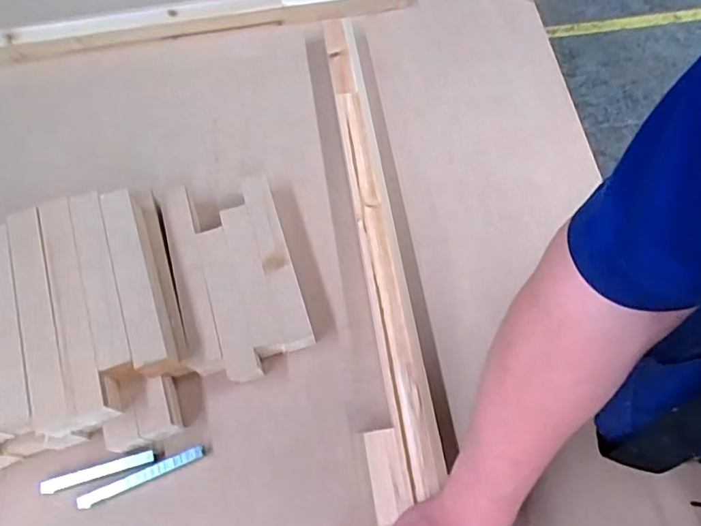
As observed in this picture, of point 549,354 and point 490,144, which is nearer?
point 549,354

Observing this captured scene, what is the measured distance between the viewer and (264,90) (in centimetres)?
70.7

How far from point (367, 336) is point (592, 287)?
0.320 metres

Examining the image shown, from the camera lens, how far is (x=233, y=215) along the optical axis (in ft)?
1.923

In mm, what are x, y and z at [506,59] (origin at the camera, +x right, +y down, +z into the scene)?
(210, -274, 717)

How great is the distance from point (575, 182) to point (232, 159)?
1.369 ft

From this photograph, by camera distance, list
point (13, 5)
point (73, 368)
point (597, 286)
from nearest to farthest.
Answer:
point (597, 286) → point (73, 368) → point (13, 5)

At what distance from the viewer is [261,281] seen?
0.555 meters

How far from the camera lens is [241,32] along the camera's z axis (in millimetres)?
747

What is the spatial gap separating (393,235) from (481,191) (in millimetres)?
132

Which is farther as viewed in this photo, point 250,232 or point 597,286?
point 250,232

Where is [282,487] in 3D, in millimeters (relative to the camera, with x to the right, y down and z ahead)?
(-64, 213, 506)

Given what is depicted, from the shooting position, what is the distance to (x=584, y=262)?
0.272 meters

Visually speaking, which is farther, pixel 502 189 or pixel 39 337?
pixel 502 189

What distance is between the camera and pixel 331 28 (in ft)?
2.440

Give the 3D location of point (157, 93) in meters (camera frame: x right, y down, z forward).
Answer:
(-0.256, -0.225, 0.705)

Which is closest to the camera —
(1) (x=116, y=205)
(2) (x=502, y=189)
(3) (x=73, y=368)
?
(3) (x=73, y=368)

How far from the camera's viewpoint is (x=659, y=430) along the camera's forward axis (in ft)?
1.260

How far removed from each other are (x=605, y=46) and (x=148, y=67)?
145.8cm

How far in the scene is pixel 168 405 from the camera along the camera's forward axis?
507 mm

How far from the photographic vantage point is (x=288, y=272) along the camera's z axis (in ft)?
1.819

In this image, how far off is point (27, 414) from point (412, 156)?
47.4cm

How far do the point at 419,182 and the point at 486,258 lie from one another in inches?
4.68
